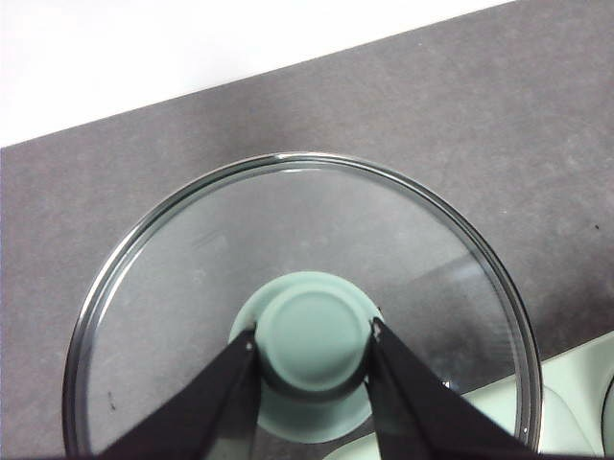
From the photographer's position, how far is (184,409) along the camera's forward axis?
0.257 ft

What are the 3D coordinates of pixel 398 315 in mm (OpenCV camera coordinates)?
(71, 72, 369)

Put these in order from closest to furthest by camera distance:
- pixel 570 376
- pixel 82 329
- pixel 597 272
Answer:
pixel 82 329 → pixel 570 376 → pixel 597 272

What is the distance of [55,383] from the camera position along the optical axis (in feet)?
1.155

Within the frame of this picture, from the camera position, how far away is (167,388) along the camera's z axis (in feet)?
1.131

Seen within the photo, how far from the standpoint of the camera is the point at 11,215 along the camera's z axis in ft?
1.355

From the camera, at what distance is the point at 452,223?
0.170 metres

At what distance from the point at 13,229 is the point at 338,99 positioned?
1.121 ft

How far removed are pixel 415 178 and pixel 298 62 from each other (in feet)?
0.627

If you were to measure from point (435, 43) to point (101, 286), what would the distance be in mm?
472

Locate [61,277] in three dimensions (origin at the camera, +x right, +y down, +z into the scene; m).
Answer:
(-0.224, 0.042, 0.388)

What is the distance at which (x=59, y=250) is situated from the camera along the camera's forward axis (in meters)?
0.398

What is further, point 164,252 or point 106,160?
point 106,160

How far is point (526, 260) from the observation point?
0.396 m

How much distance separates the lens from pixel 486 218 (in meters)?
0.413

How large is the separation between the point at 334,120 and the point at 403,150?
0.079 metres

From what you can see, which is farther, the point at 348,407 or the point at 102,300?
the point at 102,300
